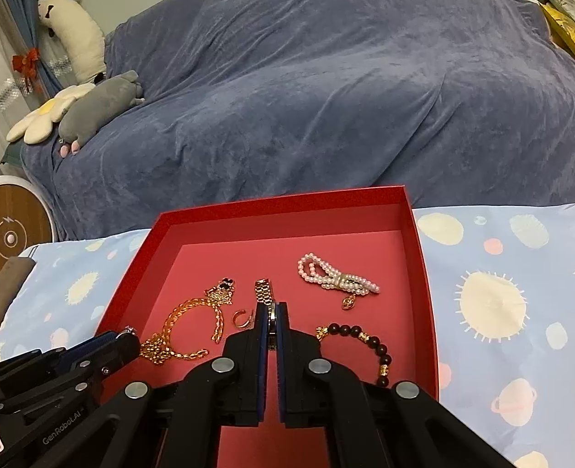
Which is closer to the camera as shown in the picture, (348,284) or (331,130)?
(348,284)

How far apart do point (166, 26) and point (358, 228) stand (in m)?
1.373

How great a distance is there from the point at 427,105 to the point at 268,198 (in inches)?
20.78

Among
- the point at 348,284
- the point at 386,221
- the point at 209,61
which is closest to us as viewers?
the point at 348,284

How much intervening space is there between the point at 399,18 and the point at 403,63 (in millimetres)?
325

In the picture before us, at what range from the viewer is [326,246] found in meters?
0.251

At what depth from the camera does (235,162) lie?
2.308 ft

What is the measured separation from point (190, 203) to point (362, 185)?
19.72 inches

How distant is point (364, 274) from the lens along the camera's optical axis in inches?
8.69

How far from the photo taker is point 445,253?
0.724ft

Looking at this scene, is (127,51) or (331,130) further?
(127,51)

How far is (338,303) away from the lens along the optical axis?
209mm

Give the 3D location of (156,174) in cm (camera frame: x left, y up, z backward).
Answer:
(39.1, 18.1, -76.7)

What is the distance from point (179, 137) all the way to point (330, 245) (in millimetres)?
627

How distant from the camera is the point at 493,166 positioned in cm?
55.3

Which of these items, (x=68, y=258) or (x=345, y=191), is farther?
(x=68, y=258)

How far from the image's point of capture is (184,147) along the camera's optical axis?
27.95 inches

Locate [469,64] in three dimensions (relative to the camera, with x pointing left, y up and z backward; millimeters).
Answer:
(-511, 466, -551)

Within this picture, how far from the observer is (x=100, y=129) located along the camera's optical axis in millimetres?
897

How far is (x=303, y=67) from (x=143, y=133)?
0.521 m

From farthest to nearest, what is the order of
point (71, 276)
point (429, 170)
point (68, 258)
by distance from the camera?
point (429, 170) → point (68, 258) → point (71, 276)

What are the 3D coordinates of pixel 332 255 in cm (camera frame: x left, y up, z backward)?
(-3.9, -1.9, -24.3)

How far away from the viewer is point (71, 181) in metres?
0.834
